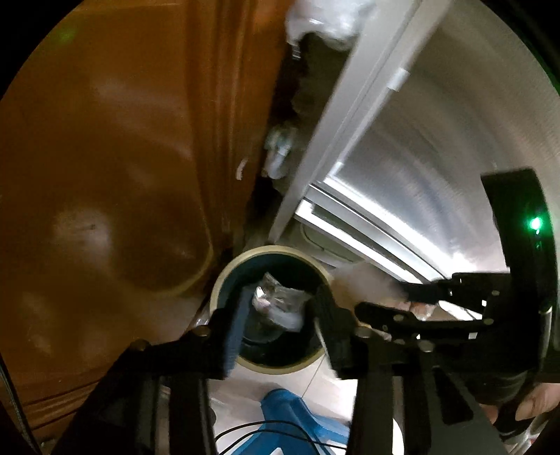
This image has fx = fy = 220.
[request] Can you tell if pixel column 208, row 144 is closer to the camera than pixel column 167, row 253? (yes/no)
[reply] yes
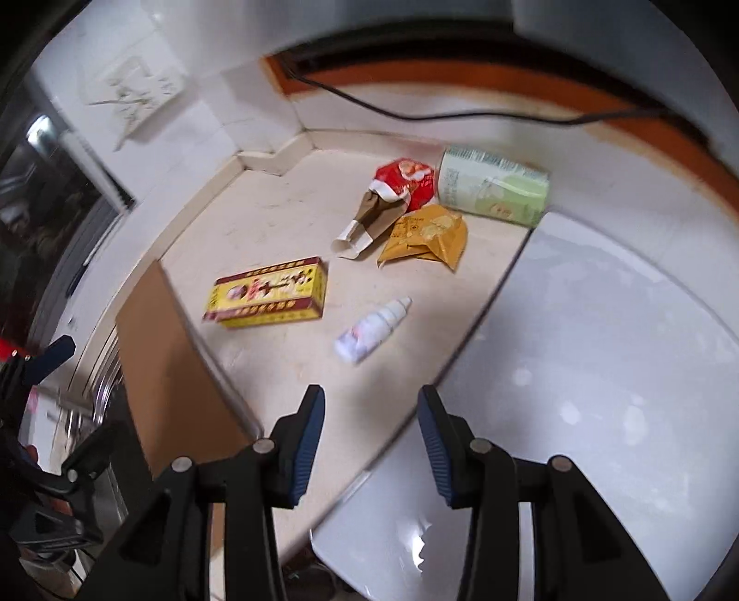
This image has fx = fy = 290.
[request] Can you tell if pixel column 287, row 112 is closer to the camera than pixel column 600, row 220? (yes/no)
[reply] no
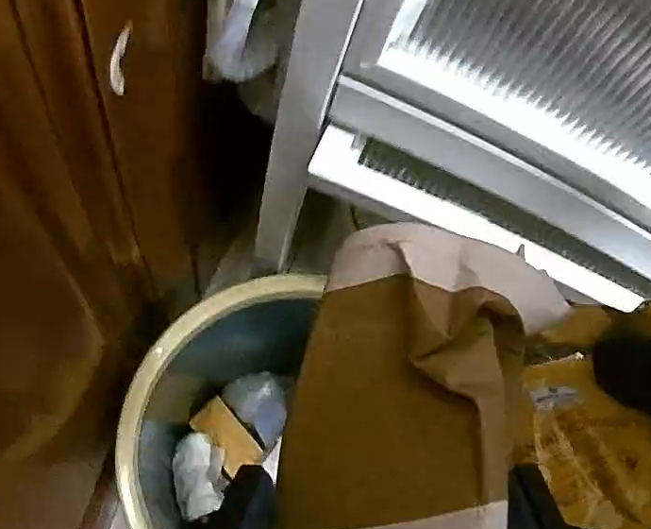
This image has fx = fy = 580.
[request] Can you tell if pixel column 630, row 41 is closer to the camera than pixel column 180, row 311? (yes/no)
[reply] yes
